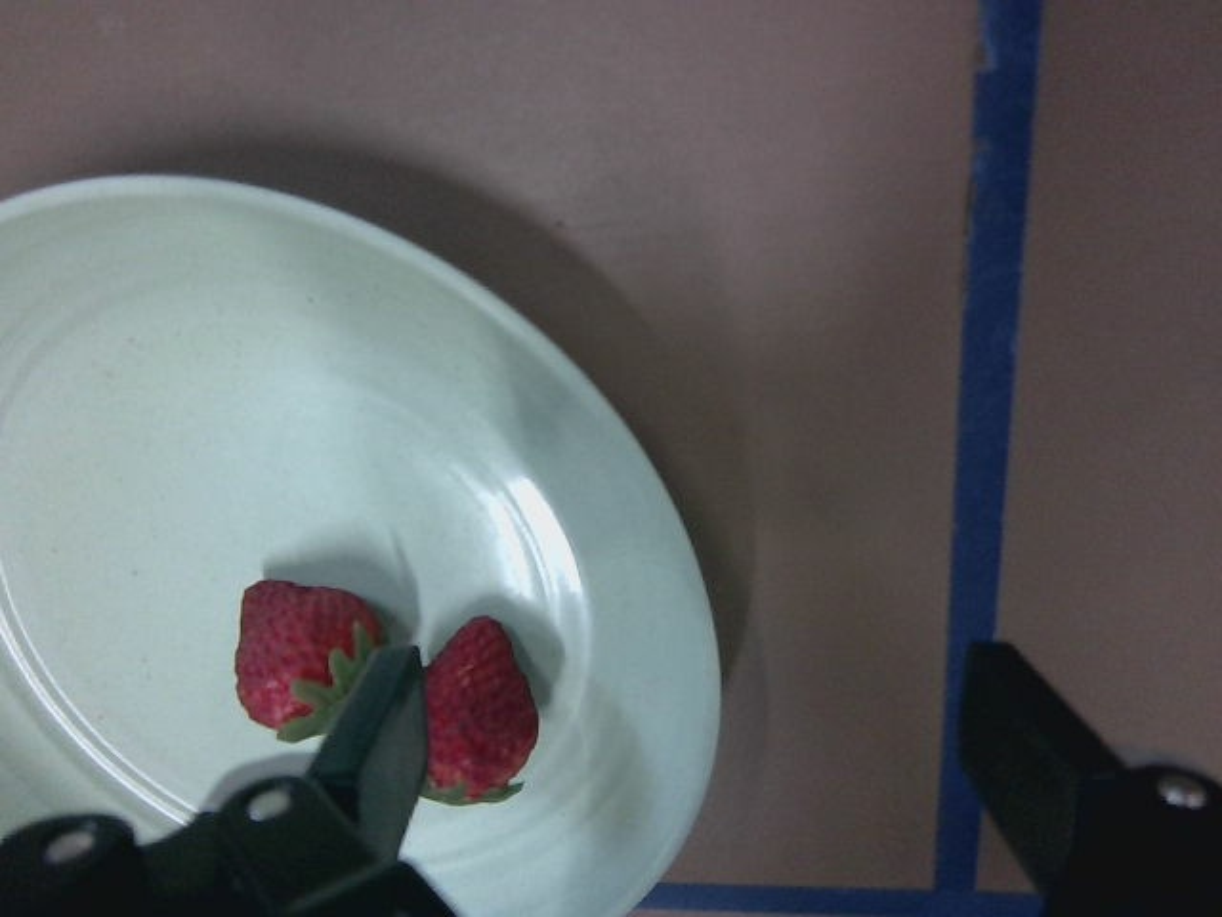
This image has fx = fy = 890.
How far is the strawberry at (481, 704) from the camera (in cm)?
18.8
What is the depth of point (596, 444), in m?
0.177
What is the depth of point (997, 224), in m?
0.157
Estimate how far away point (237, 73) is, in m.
0.163
